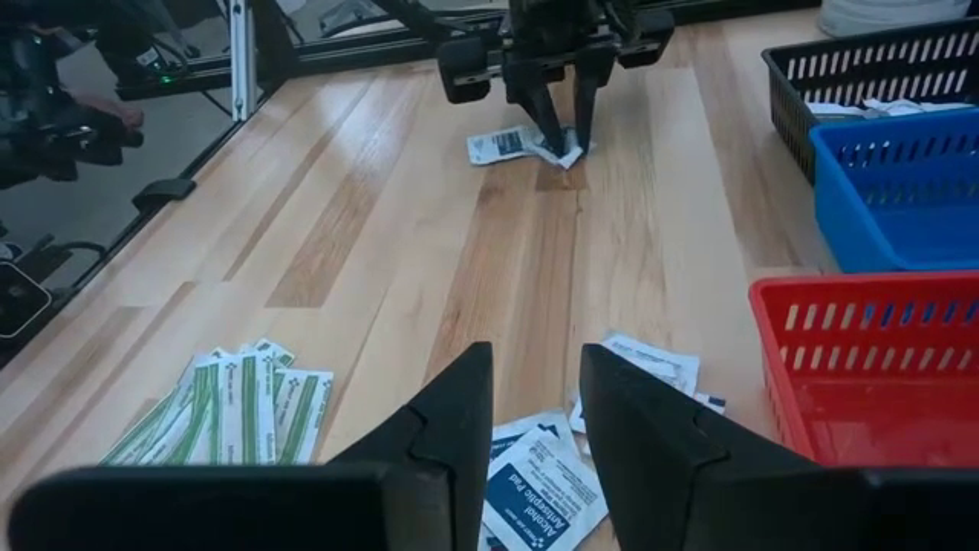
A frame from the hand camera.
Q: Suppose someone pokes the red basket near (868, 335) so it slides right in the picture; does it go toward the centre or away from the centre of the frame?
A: Away from the centre
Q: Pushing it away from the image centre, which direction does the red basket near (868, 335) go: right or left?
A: Right
